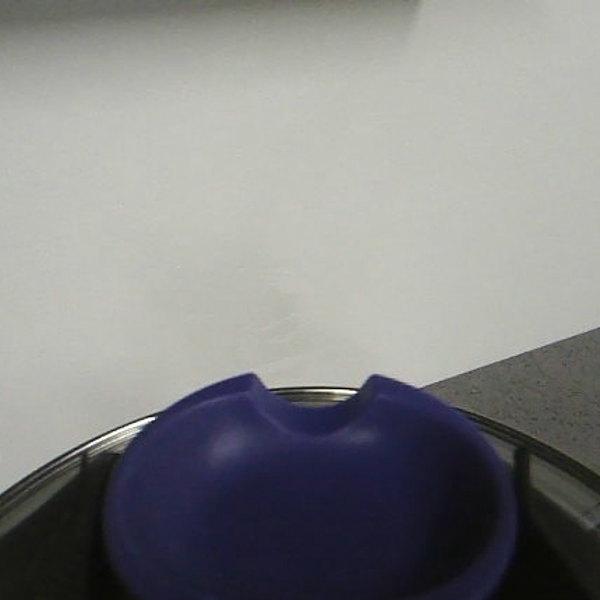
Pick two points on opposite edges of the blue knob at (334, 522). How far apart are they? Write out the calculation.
Actual span ~ 5.3 cm
Edges: (103, 520), (515, 524)
Span in pixels = sqrt((515 - 103)**2 + (524 - 520)**2) = 412 px
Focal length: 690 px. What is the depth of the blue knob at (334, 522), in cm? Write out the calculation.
Distance from the camera = focal length * actual span / span in pixels = 690 * 5.3 / 412 = 8.9 cm
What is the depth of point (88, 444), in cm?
21.0
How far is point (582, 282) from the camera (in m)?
0.537
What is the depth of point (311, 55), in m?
0.366
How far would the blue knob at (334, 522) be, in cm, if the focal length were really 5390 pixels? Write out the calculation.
Distance from the camera = focal length * actual span / span in pixels = 5390 * 5.3 / 412 = 69.3 cm
